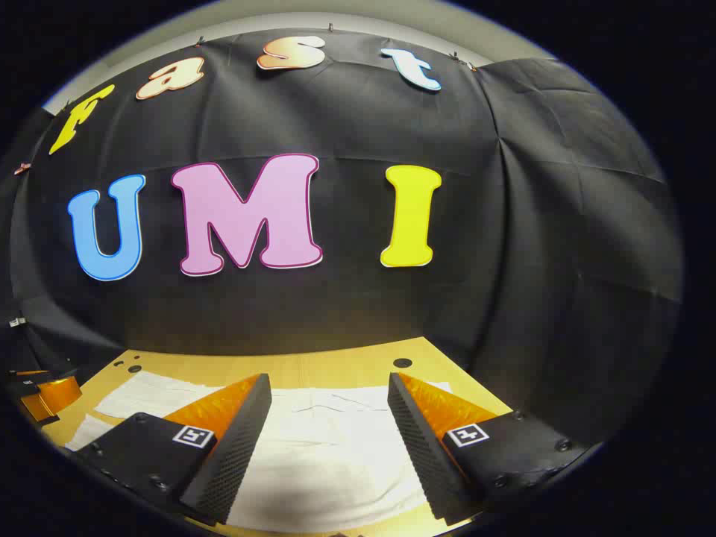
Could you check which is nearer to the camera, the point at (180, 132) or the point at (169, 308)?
The point at (180, 132).
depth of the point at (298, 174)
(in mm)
About 400 mm.
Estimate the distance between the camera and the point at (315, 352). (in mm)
About 544 mm.
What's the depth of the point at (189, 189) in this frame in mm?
About 348 mm.
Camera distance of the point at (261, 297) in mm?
About 466 mm.
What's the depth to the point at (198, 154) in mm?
About 333 mm.
